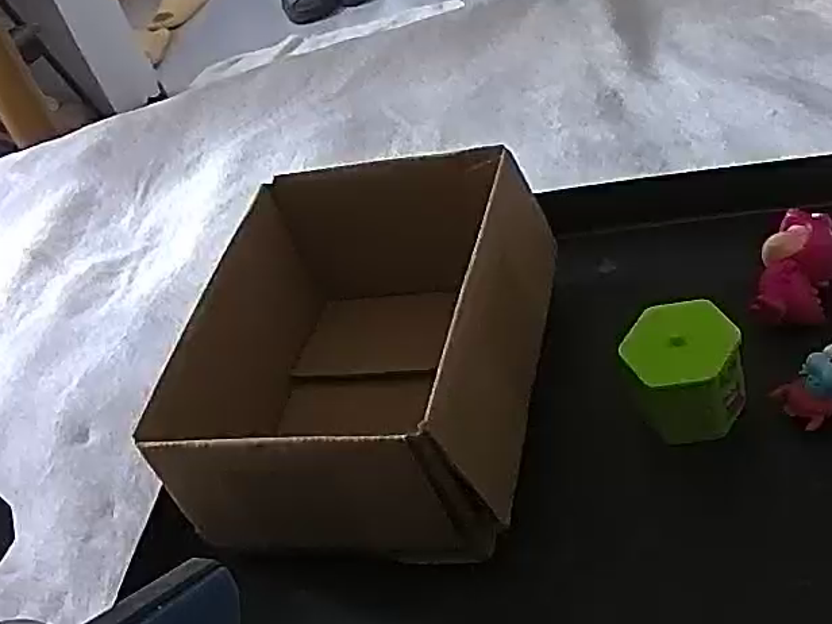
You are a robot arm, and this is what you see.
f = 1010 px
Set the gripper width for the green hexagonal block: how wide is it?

1.9 in

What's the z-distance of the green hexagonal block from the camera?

16.8 in

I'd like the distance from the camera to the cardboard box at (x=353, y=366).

20.6 in

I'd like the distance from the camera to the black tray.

15.0 in

